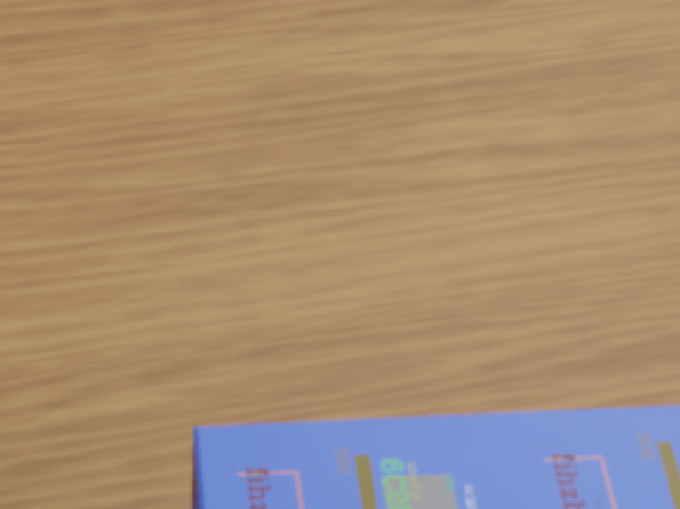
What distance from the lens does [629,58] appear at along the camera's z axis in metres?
0.57

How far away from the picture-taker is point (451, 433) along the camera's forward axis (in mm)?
390

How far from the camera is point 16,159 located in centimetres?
52.9

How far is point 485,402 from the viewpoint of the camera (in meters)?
0.48

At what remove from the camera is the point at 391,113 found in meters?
0.55

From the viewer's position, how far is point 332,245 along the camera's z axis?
0.52m

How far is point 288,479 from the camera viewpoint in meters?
0.38

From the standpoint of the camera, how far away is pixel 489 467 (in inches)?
15.15

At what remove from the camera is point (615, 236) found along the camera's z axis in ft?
1.72
